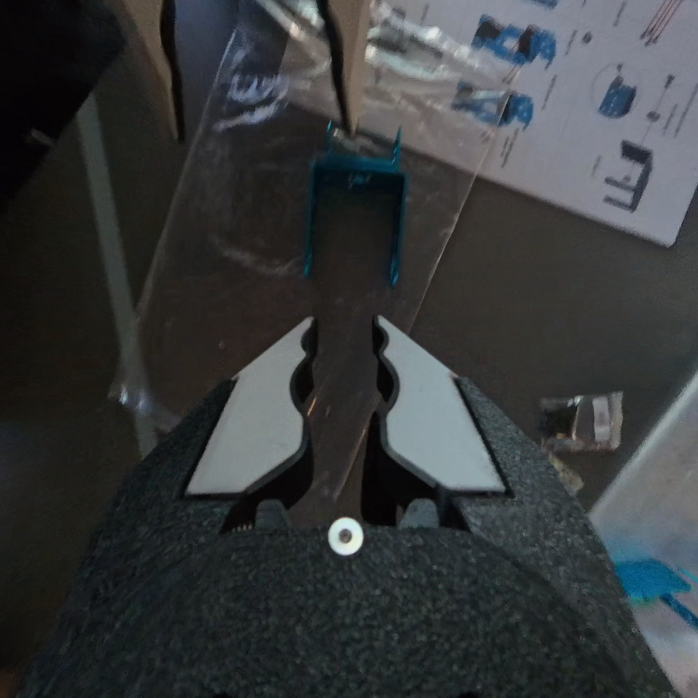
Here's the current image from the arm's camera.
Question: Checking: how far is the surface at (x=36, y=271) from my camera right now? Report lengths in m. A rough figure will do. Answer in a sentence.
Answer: Along the camera's viewing axis, the surface at (x=36, y=271) is 0.19 m out.

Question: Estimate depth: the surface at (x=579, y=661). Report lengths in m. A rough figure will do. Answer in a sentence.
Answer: The distance from the camera to the surface at (x=579, y=661) is 0.04 m.

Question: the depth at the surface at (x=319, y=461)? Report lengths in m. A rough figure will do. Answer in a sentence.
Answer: The camera depth at the surface at (x=319, y=461) is 0.21 m.

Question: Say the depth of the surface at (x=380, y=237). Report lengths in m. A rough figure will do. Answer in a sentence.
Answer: Along the camera's viewing axis, the surface at (x=380, y=237) is 0.20 m out.

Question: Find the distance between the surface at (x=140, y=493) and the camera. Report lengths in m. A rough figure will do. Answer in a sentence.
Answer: As far as I can tell, the surface at (x=140, y=493) is 0.06 m from the camera.

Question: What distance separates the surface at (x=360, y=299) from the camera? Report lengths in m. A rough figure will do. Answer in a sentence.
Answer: Along the camera's viewing axis, the surface at (x=360, y=299) is 0.20 m out.

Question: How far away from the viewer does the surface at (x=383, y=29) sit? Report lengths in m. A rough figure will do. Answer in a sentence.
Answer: The estimated depth of the surface at (x=383, y=29) from the camera is 0.19 m.

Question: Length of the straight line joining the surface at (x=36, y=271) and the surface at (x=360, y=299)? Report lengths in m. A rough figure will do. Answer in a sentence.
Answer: The distance separating the surface at (x=36, y=271) and the surface at (x=360, y=299) is roughly 0.21 m.

